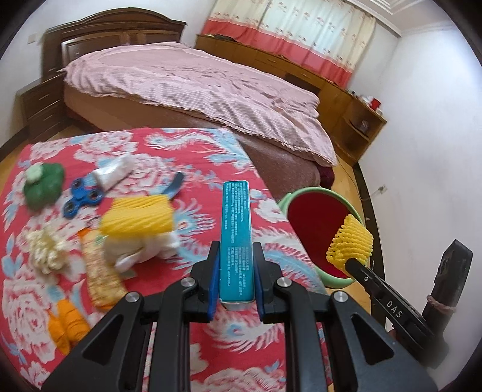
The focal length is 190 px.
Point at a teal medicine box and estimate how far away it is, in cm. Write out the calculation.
Location: (235, 238)
Edges: (220, 242), (252, 241)
Size in pixels = sqrt((252 - 220)^2 + (242 - 241)^2) = 32 px
Real size: about 1.8 cm
Distance = focal length * real size / size in pixels = 190 * 1.8 / 32 = 10.7 cm
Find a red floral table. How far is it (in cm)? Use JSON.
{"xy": [213, 358], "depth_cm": 14.2}
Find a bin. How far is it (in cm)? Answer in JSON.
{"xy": [313, 223], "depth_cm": 48.7}
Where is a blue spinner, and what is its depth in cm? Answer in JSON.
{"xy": [84, 199], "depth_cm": 19.8}
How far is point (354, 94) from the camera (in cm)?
227.1
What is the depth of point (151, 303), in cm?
6.4
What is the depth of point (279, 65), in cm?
225.2
